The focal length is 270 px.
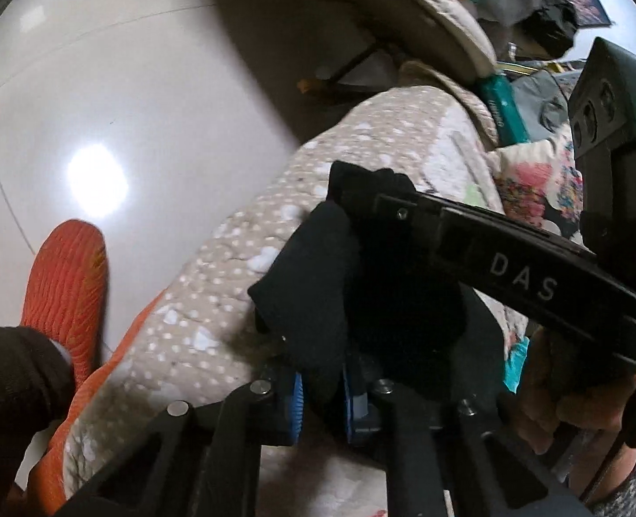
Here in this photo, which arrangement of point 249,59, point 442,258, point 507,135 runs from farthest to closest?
point 249,59
point 507,135
point 442,258

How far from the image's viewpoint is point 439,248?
81 millimetres

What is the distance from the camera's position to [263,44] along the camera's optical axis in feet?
1.76

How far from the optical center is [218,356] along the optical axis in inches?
4.57

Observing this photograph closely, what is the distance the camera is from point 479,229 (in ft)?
0.23

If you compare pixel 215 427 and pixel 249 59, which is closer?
pixel 215 427

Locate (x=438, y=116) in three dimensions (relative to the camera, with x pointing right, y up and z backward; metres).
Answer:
(0.167, 0.199, -0.313)

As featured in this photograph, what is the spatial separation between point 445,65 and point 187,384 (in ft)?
1.92

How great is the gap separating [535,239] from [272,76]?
68.4cm

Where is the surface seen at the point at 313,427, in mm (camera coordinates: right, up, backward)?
(-3, -88, -121)

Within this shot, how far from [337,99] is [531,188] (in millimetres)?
521

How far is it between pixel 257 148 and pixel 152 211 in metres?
0.25

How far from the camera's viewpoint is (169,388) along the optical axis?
0.10 meters

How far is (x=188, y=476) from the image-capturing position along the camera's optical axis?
4.7cm

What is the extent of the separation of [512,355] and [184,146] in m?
0.77

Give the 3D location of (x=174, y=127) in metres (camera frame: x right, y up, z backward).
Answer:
(-0.262, 0.238, -0.401)

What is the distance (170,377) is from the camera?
103mm

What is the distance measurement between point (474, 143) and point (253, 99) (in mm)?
456

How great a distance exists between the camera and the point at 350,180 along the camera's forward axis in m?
0.14

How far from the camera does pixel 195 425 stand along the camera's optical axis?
0.06 meters

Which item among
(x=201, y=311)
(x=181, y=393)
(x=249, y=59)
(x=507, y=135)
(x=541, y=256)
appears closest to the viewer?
(x=541, y=256)

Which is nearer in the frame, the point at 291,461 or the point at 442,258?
the point at 442,258

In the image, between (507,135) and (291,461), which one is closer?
(291,461)
